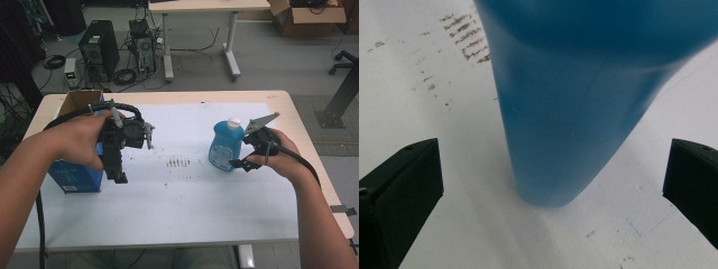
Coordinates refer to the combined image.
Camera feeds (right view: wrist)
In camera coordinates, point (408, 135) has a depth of 19.0 cm.
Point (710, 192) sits 7.7 cm from the camera.
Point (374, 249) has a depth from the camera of 6.0 cm.
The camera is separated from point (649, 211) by 17.5 cm.
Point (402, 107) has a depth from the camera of 19.8 cm.
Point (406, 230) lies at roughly 7.1 cm from the camera.
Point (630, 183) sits 18.3 cm from the camera.
